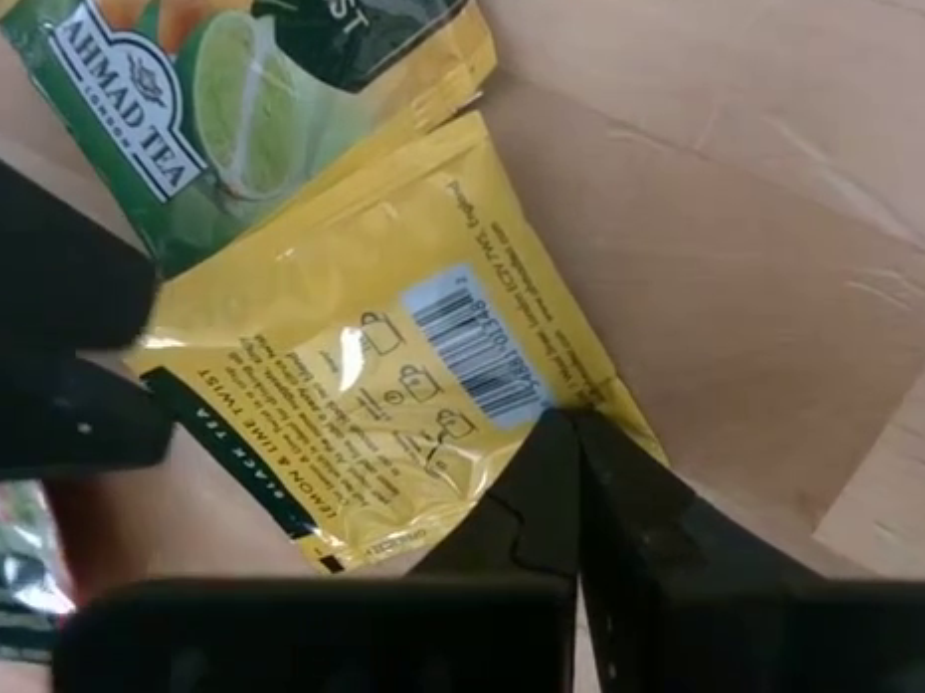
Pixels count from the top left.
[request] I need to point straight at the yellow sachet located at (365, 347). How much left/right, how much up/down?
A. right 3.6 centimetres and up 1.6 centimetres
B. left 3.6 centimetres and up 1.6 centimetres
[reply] B
